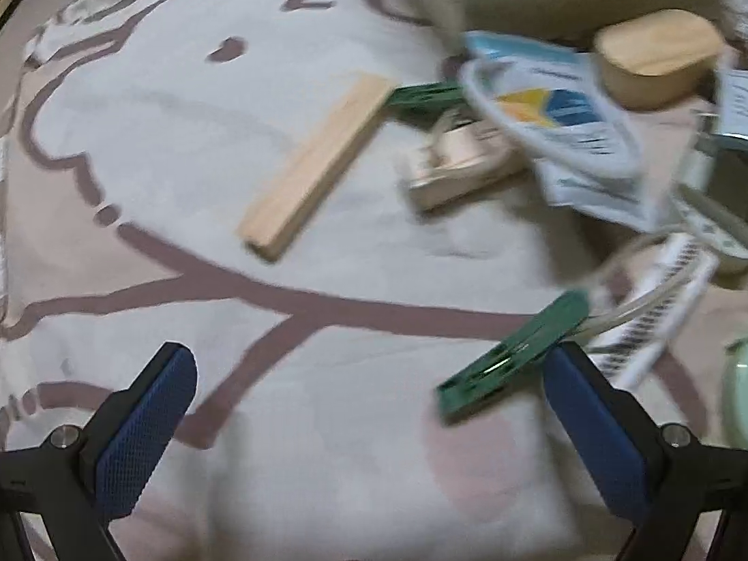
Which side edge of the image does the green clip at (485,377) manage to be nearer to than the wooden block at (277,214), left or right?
Right.
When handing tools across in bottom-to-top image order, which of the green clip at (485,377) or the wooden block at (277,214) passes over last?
The wooden block.
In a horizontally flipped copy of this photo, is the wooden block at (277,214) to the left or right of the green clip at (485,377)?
Right.
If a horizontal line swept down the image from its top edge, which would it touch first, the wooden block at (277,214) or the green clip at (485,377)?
The wooden block.
